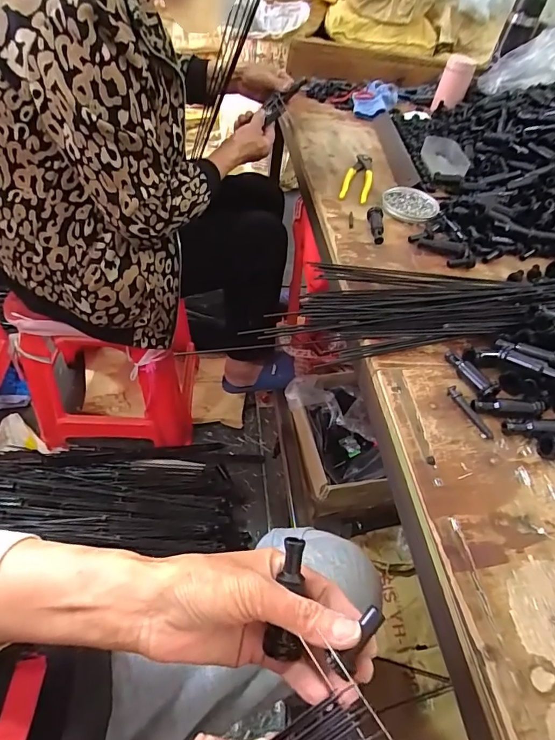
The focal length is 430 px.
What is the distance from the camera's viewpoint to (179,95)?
657mm

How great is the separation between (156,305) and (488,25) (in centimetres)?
179.9

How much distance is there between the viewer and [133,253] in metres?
0.734

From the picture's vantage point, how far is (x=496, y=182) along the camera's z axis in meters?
0.725

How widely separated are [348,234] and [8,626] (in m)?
0.573

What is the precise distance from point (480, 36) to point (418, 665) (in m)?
2.113

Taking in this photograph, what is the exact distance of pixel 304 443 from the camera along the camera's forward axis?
1025 millimetres

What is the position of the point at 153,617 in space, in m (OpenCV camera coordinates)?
(-0.071, 0.141, 0.245)

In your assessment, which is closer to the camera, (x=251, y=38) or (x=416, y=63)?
(x=416, y=63)

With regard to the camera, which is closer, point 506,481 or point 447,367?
point 506,481

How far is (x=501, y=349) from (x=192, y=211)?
0.517 m

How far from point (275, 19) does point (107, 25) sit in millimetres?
1506

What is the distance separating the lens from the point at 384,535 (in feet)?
3.502

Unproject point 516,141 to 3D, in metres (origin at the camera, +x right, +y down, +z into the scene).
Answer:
(0.416, -0.399, 0.748)

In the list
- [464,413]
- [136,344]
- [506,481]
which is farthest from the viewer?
[136,344]

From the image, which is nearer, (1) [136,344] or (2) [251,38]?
(1) [136,344]

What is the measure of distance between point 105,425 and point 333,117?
0.868m

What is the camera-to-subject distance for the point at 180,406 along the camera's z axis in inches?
45.77

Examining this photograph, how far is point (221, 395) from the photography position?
1.288m

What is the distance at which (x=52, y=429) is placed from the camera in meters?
1.058

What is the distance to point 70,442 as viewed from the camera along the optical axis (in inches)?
42.98

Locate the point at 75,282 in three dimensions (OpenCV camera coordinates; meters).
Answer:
(-0.340, -0.147, 0.722)

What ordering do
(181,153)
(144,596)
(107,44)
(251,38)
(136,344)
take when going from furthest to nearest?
(251,38) > (136,344) > (181,153) > (107,44) > (144,596)
